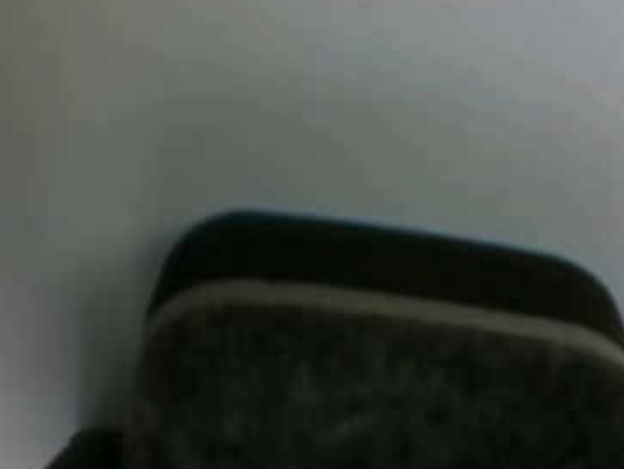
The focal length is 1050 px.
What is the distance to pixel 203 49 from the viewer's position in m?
0.091

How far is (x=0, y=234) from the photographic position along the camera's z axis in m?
0.101

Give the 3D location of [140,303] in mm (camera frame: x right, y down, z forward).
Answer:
(-17, 7, 104)

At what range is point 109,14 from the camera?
0.295 feet

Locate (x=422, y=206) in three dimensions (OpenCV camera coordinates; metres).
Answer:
(0.010, -0.003, 0.099)

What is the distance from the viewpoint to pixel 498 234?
0.100 meters

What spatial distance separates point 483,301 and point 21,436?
2.00 inches

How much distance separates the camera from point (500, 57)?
9.1 cm

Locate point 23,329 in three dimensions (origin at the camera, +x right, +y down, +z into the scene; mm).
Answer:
(-29, 9, 106)

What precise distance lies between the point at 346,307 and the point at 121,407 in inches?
1.25

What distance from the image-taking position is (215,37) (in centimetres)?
9.1

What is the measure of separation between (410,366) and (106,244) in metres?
0.032

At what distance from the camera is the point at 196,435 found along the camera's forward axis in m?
0.094

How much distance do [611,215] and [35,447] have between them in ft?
0.210

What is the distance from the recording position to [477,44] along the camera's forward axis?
0.091m

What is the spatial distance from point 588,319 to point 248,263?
0.033 metres

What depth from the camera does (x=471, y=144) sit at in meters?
0.095

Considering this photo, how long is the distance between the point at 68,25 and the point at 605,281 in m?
0.056
